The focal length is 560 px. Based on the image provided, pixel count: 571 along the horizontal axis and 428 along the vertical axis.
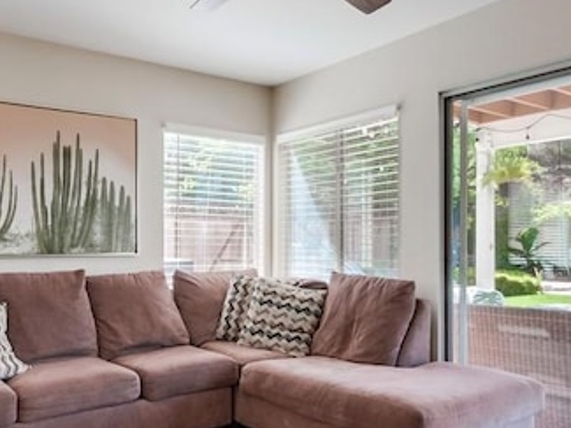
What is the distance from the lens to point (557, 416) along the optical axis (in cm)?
293

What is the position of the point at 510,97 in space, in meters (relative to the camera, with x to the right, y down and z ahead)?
(1.24, -0.64, 3.24)

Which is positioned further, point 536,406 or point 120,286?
point 120,286

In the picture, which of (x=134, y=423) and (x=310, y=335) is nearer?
(x=134, y=423)

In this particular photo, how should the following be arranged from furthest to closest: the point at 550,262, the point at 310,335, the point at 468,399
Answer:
the point at 310,335 → the point at 550,262 → the point at 468,399

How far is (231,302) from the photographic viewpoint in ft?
12.8

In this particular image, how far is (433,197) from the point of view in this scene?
347 centimetres

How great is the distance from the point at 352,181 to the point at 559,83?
1.50 meters

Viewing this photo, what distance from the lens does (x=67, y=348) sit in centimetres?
318

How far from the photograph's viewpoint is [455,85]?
338 centimetres

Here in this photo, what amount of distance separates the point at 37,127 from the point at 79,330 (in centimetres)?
134

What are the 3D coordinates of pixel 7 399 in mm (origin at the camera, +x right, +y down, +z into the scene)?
(-1282, 855, 2478)

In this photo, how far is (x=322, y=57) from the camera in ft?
13.3

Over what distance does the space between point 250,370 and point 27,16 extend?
241 centimetres

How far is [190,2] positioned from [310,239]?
203 centimetres

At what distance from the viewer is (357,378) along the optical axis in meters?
2.76

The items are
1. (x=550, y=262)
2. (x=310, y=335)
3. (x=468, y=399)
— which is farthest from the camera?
(x=310, y=335)

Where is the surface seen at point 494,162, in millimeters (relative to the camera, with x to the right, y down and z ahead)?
(1187, -290, 3317)

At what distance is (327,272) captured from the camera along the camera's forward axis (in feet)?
14.0

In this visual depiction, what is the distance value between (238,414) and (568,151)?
229cm

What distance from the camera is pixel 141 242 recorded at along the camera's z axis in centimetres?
400

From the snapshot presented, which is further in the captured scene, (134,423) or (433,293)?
(433,293)

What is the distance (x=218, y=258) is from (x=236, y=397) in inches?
55.1
